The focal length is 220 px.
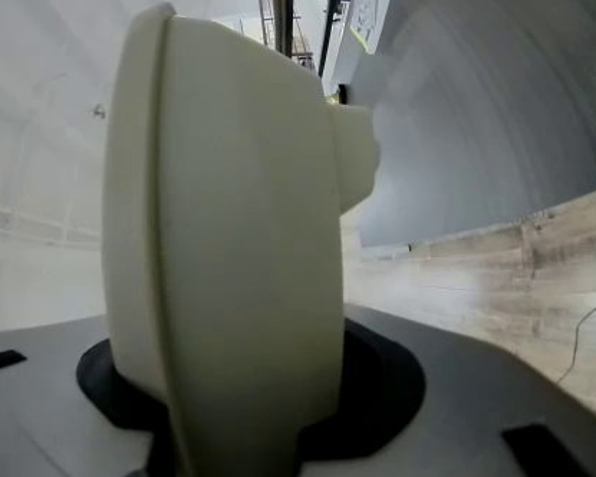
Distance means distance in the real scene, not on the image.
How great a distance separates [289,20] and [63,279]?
3.028 meters

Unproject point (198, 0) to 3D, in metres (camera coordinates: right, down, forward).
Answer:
(-2.216, -5.986, 3.080)

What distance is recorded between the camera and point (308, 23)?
3395mm

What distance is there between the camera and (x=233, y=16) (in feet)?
11.111

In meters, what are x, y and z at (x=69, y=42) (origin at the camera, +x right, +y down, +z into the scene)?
(-2.940, -2.511, 1.100)

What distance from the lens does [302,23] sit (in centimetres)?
358.0

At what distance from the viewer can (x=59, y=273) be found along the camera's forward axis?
4.882ft

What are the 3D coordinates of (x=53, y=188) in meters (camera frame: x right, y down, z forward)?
(-2.773, -0.431, 1.487)

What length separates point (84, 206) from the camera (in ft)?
6.499

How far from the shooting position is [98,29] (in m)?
1.448

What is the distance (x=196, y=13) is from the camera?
3.055 meters

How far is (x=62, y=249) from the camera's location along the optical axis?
1.546m

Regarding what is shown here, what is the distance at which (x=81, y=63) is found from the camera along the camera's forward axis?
4.665 feet

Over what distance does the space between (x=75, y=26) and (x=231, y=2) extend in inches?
163.26
